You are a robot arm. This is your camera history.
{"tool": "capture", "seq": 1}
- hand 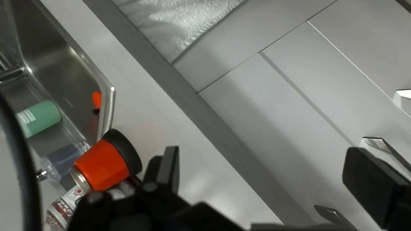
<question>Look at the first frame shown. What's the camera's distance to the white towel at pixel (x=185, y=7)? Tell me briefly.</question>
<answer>Around 678 mm.</answer>
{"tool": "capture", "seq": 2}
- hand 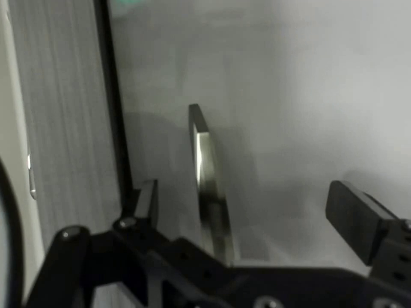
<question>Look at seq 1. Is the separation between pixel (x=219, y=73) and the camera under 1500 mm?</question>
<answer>Yep</answer>
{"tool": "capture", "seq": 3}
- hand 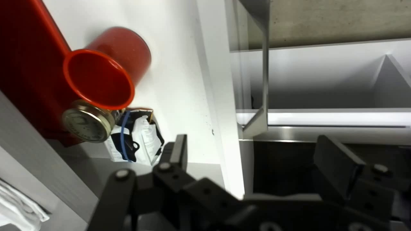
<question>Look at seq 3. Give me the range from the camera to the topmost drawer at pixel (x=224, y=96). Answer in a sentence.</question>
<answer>It's 193 mm away.</answer>
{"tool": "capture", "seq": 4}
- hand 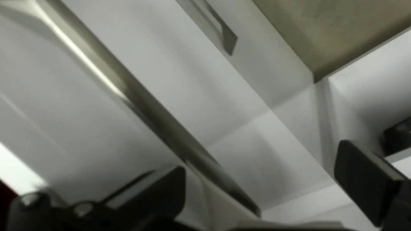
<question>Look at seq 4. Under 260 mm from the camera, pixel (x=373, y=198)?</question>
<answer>Yep</answer>
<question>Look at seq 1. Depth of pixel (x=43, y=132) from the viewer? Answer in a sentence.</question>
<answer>That's 1030 mm.</answer>
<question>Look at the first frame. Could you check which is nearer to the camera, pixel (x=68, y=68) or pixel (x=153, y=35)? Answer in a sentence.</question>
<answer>It's pixel (x=153, y=35).</answer>
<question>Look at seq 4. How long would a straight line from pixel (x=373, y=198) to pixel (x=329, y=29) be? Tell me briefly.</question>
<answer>Around 105 mm.</answer>
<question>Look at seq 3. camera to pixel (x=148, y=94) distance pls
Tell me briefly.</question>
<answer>Depth: 400 mm.</answer>
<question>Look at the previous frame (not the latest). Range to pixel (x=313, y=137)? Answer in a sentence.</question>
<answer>Pixel (x=313, y=137) sits about 651 mm away.</answer>
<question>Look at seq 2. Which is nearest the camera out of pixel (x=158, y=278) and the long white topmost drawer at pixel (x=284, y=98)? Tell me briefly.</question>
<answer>Pixel (x=158, y=278), it seems.</answer>
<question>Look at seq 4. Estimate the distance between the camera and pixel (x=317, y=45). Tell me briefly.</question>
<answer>202 mm or so.</answer>
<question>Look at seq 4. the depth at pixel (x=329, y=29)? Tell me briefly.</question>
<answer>Looks like 195 mm.</answer>
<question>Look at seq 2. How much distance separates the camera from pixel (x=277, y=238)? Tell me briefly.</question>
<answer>Maybe 181 mm.</answer>
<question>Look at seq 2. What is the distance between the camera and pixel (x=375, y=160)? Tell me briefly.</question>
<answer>Estimated at 180 mm.</answer>
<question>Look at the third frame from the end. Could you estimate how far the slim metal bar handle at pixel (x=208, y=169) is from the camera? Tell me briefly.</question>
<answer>146 mm or so.</answer>
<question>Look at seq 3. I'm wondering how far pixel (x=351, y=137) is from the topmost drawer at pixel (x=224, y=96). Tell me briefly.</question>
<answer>Estimated: 576 mm.</answer>
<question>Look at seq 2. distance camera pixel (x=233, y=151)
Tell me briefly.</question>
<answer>Close to 180 mm.</answer>
